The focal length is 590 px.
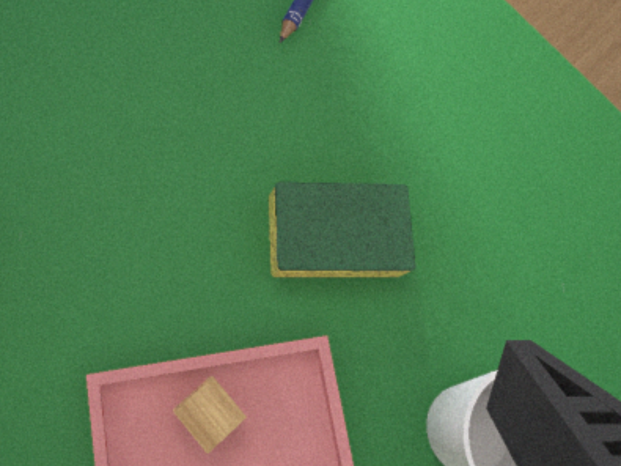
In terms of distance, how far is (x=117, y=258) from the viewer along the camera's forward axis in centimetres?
41.0

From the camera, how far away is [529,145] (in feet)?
1.674

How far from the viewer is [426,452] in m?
0.431

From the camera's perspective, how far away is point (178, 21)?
0.465m

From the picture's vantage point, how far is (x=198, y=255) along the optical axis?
0.425m
